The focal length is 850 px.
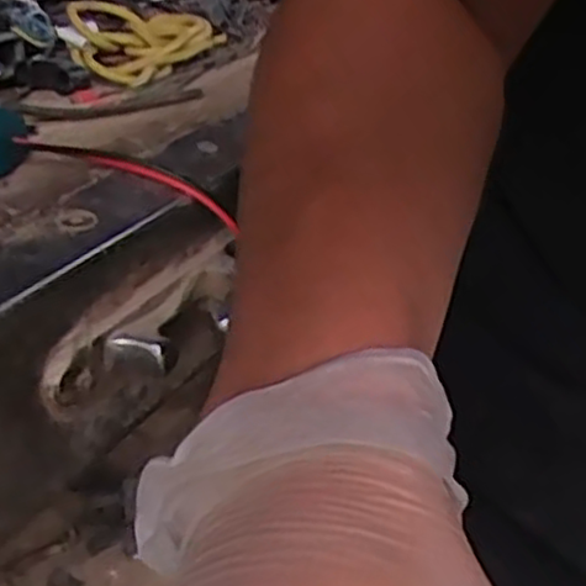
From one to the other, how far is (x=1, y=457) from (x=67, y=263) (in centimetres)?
8.1

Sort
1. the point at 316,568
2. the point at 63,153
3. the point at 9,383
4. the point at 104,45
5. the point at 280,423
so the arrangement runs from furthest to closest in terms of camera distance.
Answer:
the point at 104,45, the point at 63,153, the point at 9,383, the point at 280,423, the point at 316,568

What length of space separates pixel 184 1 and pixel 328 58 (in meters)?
0.49

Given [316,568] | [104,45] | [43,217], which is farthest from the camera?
[104,45]

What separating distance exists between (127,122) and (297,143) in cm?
27.6

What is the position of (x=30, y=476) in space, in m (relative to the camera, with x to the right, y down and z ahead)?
(-0.110, 0.077, 0.354)

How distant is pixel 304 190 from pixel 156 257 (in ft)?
0.65

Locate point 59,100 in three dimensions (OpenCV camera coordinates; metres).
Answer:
(-0.146, -0.121, 0.534)

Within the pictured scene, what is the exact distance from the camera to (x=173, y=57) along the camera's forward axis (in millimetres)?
578

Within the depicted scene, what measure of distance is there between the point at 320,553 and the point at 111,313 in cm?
25.6

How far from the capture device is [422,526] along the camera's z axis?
145mm

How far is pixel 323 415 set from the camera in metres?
0.16

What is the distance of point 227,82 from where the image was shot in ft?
1.82

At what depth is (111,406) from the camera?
396 millimetres

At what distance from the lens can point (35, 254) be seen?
34.9 centimetres

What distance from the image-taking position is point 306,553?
5.43 inches

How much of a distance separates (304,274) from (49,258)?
185 millimetres

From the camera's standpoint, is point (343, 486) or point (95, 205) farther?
point (95, 205)

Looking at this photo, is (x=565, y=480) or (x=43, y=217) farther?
(x=565, y=480)

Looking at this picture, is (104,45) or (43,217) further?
(104,45)

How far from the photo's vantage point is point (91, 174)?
41.1 cm

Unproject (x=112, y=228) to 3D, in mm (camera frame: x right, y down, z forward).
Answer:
(-80, -28, 376)

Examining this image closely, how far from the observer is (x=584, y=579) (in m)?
0.45
